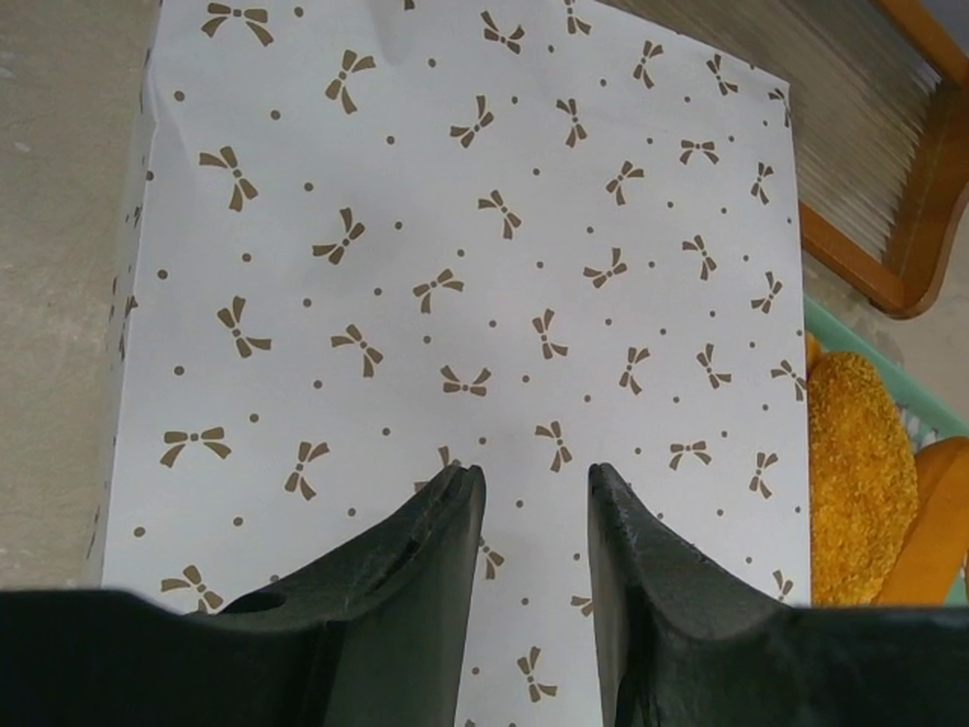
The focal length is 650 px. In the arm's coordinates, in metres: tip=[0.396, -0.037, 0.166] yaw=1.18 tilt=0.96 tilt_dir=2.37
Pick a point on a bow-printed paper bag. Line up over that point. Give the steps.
Bow-printed paper bag: at (459, 264)
Spot straight below the gripper: (428, 446)
Gap right in the image ≈ 0.010 m
Gap up in the image ≈ 0.062 m
Image right, in the arm's axes = (cos(yaw), sin(yaw)) = (cos(1.18), sin(1.18)) = (0.381, 0.925)
Image up, in the arm's axes = (-sin(yaw), cos(yaw)) = (-0.925, 0.381)
Move = gap right × image right + gap up × image up = 0.010 × (0.381, 0.925) + 0.062 × (-0.925, 0.381) = (-0.054, 0.033) m
Target = tip + move = (0.396, -0.037) + (-0.054, 0.033) = (0.342, -0.004) m
Distance to move = √((-0.054)² + 0.033²) = 0.063 m
Lined up before moving (within 0.02 m)? 0.063 ≥ 0.02, so no
